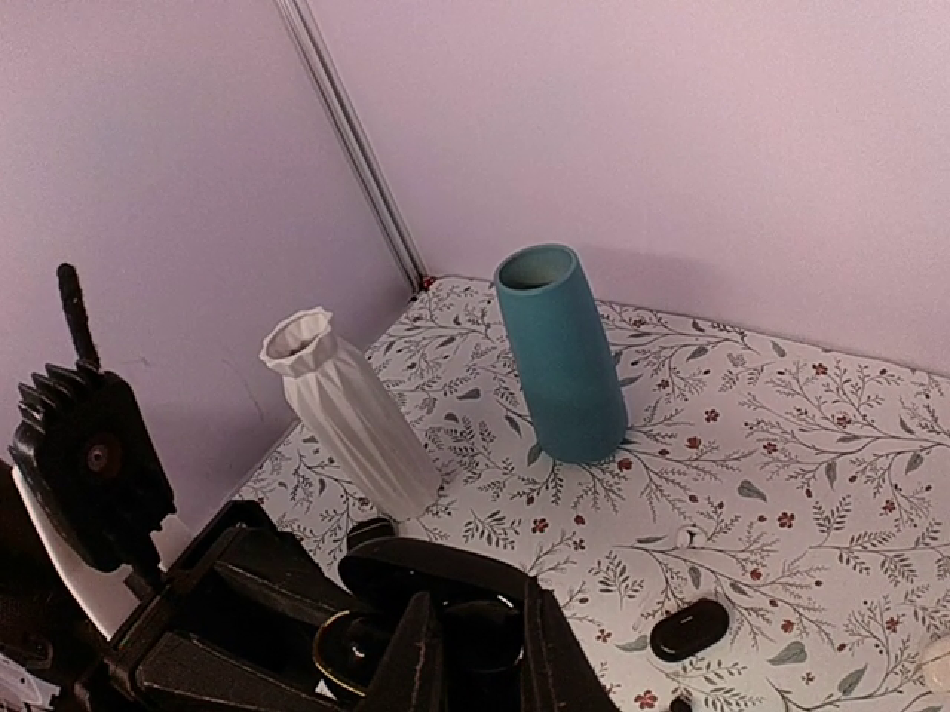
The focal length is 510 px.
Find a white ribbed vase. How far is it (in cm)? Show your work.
Pixel: (349, 416)
Edge pixels: (318, 441), (389, 393)
Size in the image = √((389 - 318)² + (441 - 393)²) = 86 px
True size ≈ 7.7 cm
Distance from the camera = focal length · true size / size in the image = 510 · 7.7 / 86 = 45.7 cm
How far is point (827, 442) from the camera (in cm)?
41.6
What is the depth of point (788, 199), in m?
0.422
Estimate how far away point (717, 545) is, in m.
0.392
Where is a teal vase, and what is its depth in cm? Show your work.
Pixel: (561, 356)
Edge pixels: (517, 368), (607, 342)
Size in the image = √((607 - 517)² + (368 - 342)²) = 94 px
True size ≈ 8.2 cm
Distance from the camera = focal length · true size / size in the image = 510 · 8.2 / 94 = 44.5 cm
